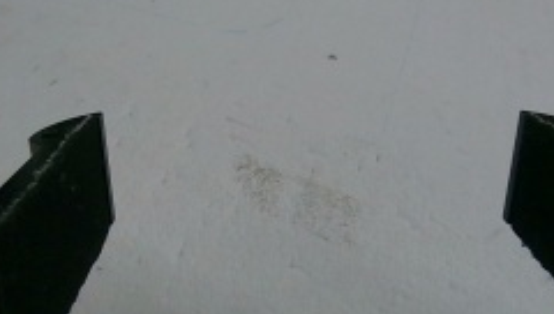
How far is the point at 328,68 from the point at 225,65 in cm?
5.3

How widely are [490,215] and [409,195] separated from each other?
0.03 meters

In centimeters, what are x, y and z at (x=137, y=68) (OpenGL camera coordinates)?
(-6.9, 4.4, -24.1)

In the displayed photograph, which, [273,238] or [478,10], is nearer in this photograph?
[273,238]

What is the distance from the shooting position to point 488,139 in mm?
229

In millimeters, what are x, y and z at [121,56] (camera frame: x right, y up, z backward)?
(-78, 51, -246)

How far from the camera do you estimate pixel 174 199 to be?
0.616 feet

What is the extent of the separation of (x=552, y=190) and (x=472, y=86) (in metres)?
0.18

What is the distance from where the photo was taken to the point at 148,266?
6.61 inches

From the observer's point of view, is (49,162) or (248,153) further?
(248,153)

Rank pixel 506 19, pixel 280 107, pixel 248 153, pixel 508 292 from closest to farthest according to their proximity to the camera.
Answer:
pixel 508 292 < pixel 248 153 < pixel 280 107 < pixel 506 19

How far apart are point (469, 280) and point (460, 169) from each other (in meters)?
0.05

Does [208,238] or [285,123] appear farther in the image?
[285,123]

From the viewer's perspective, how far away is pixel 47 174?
75 mm

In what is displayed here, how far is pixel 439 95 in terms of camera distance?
0.25m

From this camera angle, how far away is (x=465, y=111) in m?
0.24

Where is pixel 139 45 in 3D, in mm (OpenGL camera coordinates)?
(-72, 58, -255)

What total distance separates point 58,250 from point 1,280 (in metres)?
0.01

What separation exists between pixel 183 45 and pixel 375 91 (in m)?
0.10

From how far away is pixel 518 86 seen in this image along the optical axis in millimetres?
260

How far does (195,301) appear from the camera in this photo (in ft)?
0.53

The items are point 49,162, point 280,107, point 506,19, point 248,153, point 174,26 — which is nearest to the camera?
point 49,162

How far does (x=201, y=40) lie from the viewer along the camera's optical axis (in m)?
0.26
